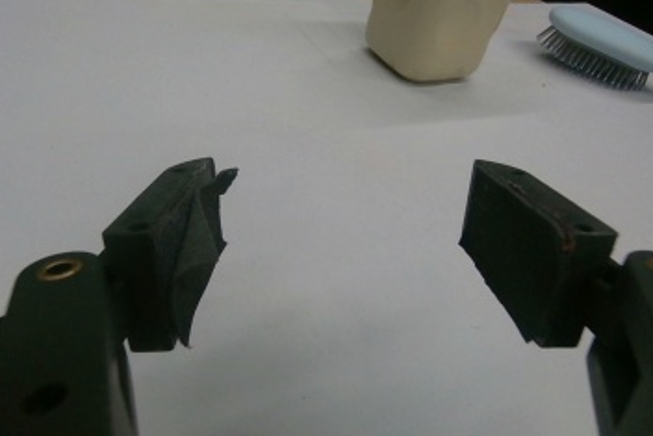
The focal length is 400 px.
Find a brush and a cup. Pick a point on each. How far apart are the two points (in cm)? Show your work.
Brush: pixel (622, 54), depth ≈ 36.7 cm
Cup: pixel (435, 34), depth ≈ 28.5 cm
Gap in the image plane ≈ 19.6 cm
Depth gap = 36.7 - 28.5 = 8.2 cm
Distance = √(gap in the image plane² + depth gap²) = √(19.6² + 8.2²) = 21.2 cm
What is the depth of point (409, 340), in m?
0.16
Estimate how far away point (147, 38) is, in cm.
29.7
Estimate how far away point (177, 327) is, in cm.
8.1
